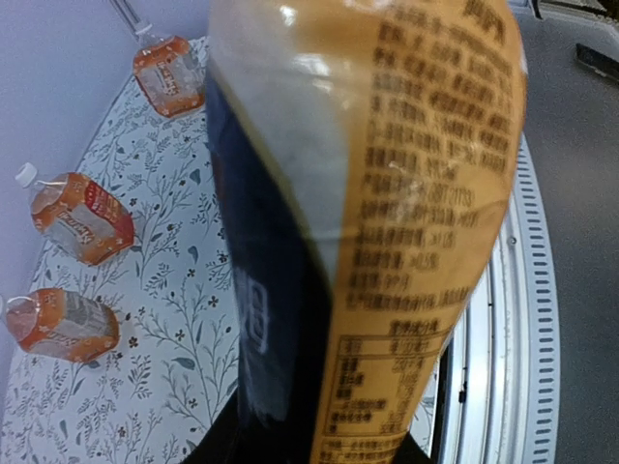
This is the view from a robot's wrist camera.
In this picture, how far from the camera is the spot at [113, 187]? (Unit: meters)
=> 0.534 m
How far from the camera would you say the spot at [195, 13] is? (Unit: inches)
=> 28.0 in
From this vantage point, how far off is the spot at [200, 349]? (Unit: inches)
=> 14.3 in
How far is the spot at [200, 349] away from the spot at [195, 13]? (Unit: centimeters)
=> 81.2 cm
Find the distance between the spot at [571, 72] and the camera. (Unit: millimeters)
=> 424 mm
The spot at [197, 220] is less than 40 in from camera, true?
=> yes
